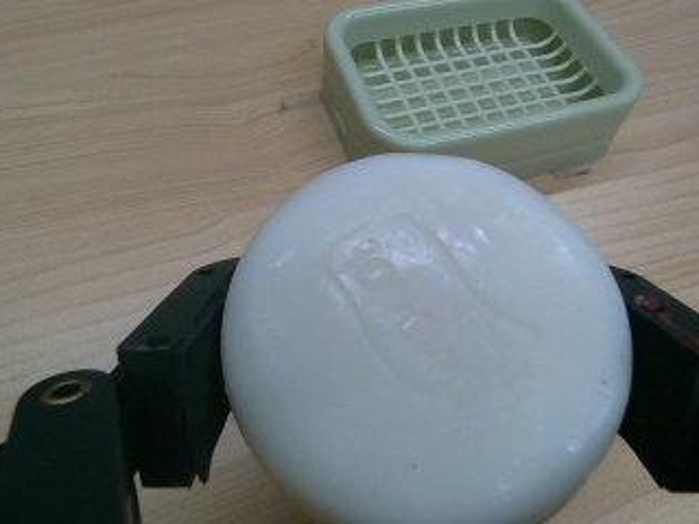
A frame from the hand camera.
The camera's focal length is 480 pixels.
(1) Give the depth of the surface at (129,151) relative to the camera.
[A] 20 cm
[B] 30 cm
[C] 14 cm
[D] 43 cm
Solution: [A]
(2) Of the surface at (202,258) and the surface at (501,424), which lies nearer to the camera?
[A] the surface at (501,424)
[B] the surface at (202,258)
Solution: [A]
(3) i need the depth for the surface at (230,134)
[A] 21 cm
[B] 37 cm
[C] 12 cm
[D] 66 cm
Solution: [A]
